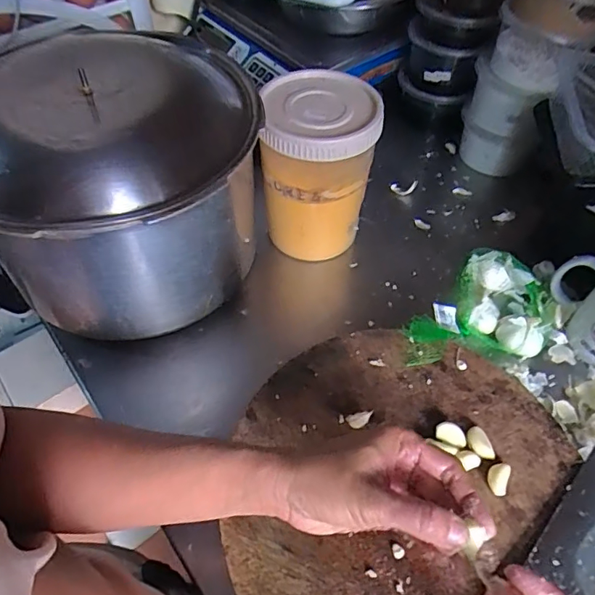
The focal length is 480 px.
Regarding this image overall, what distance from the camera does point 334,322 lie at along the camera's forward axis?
51.6 cm

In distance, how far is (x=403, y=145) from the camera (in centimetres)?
71.2

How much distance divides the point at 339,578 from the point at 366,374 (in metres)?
0.167

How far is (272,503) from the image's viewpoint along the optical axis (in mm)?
287

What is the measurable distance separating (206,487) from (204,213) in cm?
20.7

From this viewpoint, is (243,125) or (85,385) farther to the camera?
(85,385)

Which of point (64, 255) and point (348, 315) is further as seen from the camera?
point (348, 315)

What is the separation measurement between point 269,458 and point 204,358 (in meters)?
0.230

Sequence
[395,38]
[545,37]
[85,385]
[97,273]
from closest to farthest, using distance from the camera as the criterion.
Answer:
[97,273]
[85,385]
[545,37]
[395,38]

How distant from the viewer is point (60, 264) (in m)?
0.375

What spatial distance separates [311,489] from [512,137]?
53.3 cm

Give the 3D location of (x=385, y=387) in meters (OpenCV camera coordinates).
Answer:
(0.081, 0.082, 0.440)

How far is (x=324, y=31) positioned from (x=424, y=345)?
1.442ft

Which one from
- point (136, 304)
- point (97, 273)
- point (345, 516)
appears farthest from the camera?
point (136, 304)

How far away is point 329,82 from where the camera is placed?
1.581ft

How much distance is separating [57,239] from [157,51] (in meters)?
0.216

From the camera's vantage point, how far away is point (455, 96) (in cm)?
65.2

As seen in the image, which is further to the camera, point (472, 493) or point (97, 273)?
point (97, 273)

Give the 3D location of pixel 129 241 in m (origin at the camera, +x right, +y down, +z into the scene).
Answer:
(-0.128, -0.042, 0.366)

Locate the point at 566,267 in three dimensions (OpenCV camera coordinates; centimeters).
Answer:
(27.1, -3.0, 48.6)

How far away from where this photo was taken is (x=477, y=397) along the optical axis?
436 mm

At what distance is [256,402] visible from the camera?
42.7 cm

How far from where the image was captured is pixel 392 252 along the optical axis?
566 millimetres
